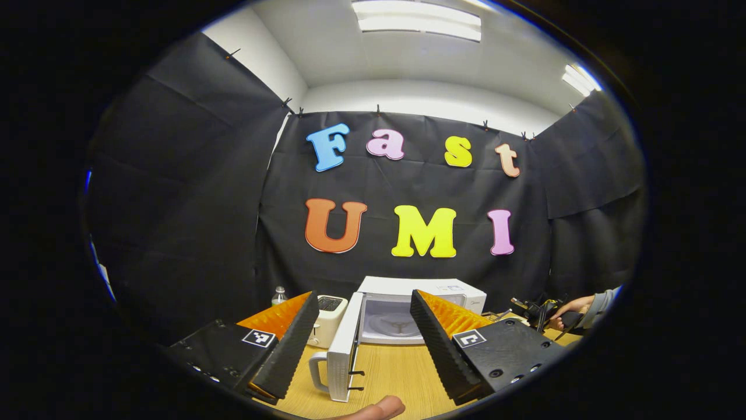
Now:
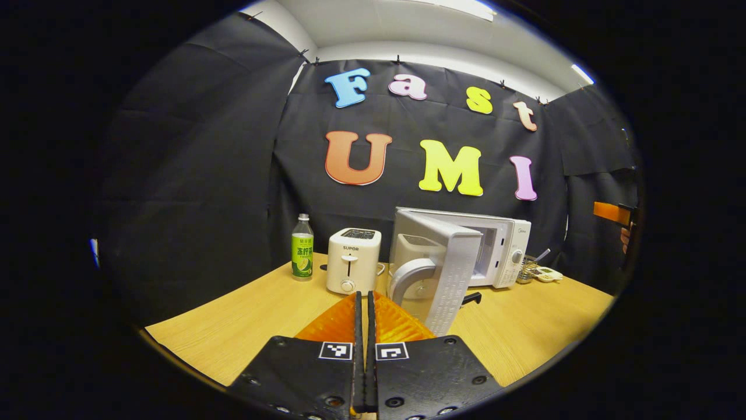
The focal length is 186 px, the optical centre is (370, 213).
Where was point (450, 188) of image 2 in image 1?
[422, 252]
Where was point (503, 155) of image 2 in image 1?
[481, 211]
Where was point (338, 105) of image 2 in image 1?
[317, 168]
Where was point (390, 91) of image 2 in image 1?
[367, 151]
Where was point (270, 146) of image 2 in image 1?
[256, 209]
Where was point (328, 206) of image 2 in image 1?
[308, 270]
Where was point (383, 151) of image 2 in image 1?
[358, 220]
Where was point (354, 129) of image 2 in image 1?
[332, 196]
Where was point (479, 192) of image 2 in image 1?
[452, 254]
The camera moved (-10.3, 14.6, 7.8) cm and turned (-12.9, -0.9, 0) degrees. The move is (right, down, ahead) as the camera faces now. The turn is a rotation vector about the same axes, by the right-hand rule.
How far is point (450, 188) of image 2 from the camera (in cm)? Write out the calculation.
In image 1: (422, 252)
Lens distortion: too large to triangulate
Depth: about 79.5 cm
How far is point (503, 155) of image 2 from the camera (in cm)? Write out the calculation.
In image 1: (481, 211)
Lens distortion: too large to triangulate
Depth: about 76.2 cm
